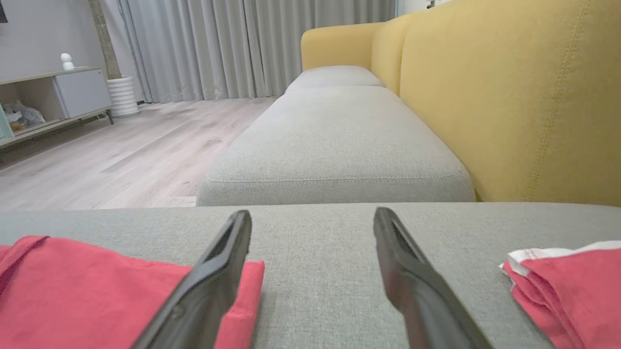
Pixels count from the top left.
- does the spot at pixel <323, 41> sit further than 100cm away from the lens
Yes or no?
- yes
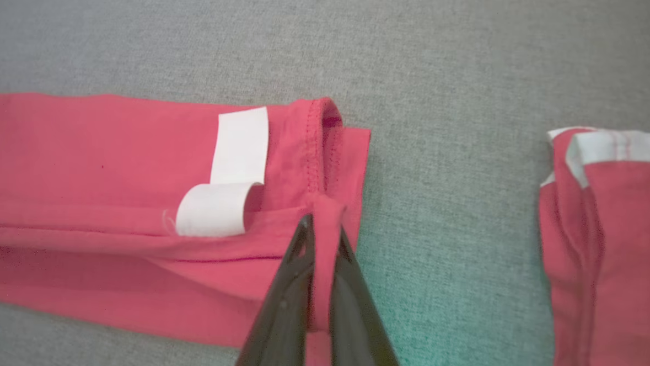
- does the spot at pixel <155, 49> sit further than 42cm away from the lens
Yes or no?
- no
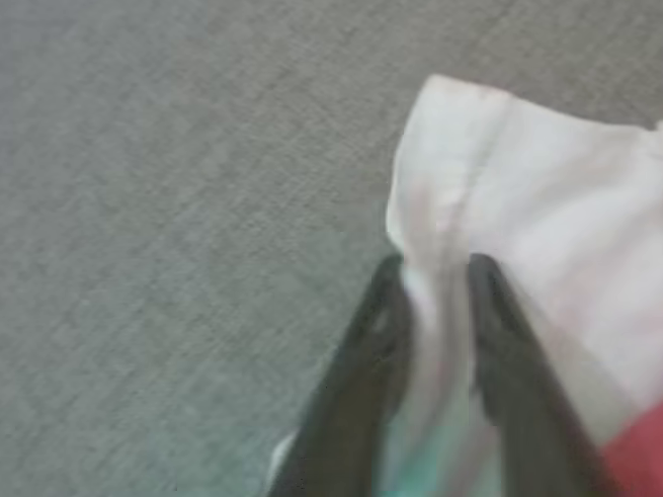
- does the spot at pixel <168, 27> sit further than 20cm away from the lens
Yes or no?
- no
